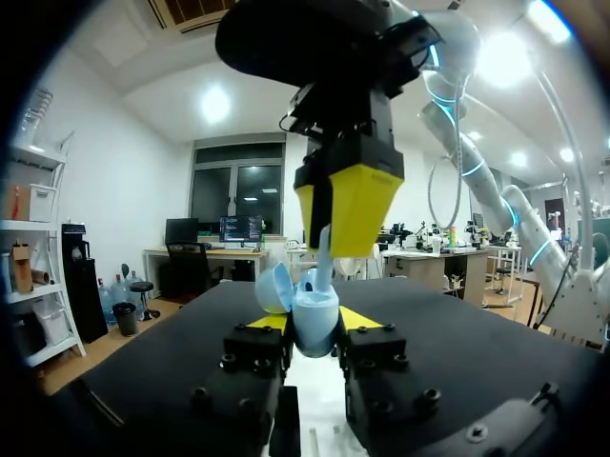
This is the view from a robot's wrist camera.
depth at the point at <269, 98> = 1851 millimeters.
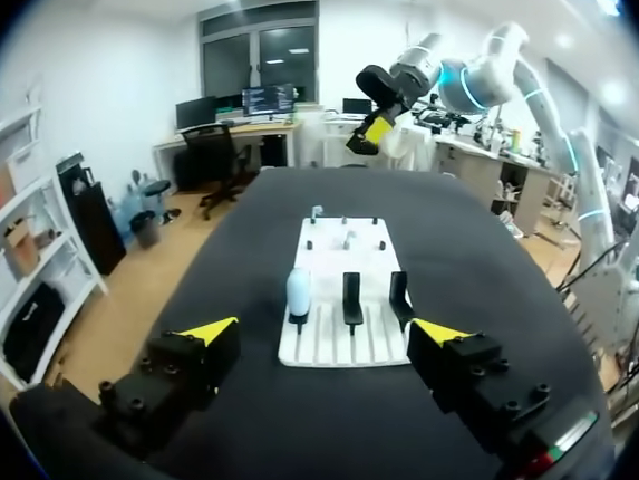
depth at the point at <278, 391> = 194 millimeters.
